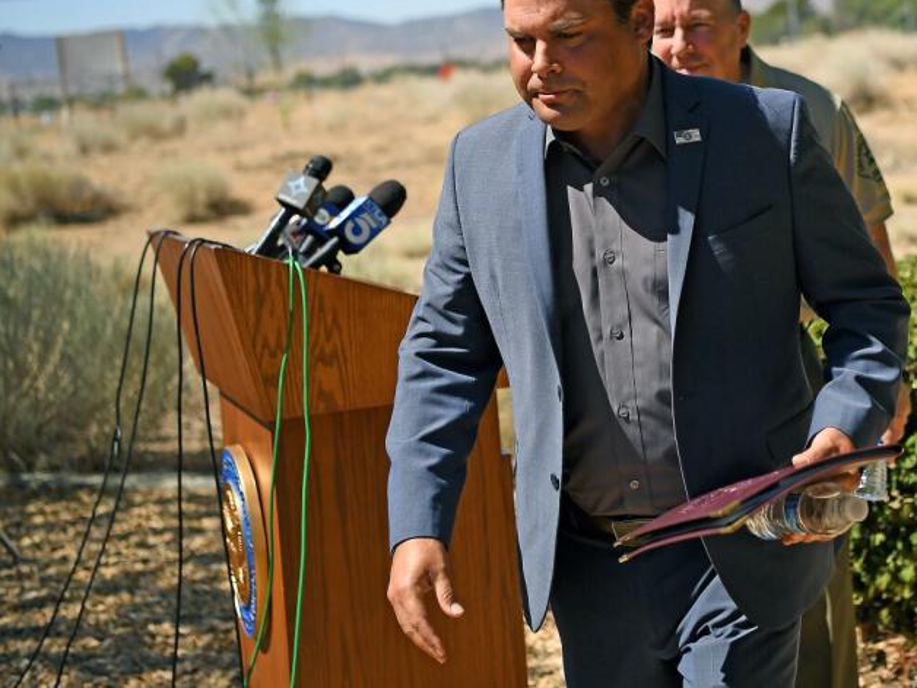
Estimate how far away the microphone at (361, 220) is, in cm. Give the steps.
Edges: (303, 260), (404, 204)
Real span across the line of sight ≈ 26.0 cm
Span in pixels = √((404 - 303)² + (260 - 204)²) = 115 px
Focal length ≈ 1460 px
Distance = focal length × real span / span in pixels = 1460 × 26.0 / 115 = 330.1 cm
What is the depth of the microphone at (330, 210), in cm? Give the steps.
Edges: (348, 187), (284, 257)
Real span across the line of sight ≈ 21.2 cm
Span in pixels = √((348 - 284)² + (257 - 187)²) = 95 px
Distance = focal length × real span / span in pixels = 1460 × 21.2 / 95 = 325.8 cm
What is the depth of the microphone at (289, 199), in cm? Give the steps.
Edges: (320, 154), (270, 258)
Real span across the line of sight ≈ 25.6 cm
Span in pixels = √((320 - 270)² + (258 - 154)²) = 115 px
Distance = focal length × real span / span in pixels = 1460 × 25.6 / 115 = 325.0 cm
